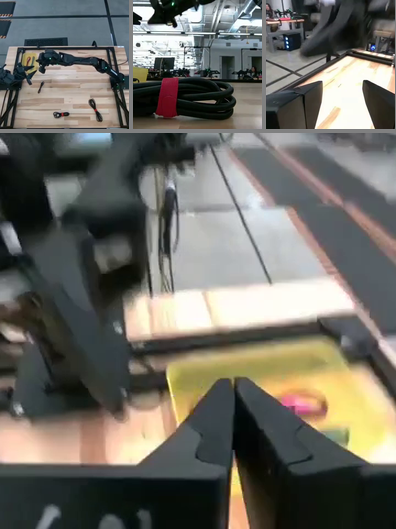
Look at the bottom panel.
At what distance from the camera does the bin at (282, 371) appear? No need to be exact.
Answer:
Approximately 16 in.
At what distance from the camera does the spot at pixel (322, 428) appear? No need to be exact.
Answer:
Approximately 15 in.
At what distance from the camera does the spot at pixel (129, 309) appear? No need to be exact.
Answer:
Approximately 20 in.
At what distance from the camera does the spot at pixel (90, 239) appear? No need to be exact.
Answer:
Approximately 6 in.
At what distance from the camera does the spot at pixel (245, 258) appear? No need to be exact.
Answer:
Approximately 75 in.
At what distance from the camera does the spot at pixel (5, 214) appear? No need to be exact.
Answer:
Approximately 6 in.
